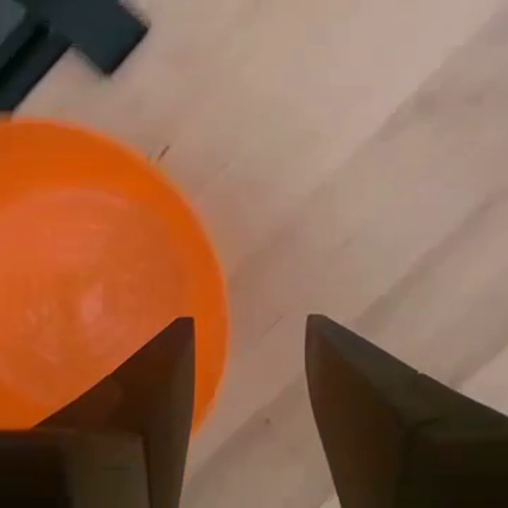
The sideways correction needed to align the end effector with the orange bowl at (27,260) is 3.2 inches to the left.
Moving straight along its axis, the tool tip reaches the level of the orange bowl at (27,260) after 2.7 inches.
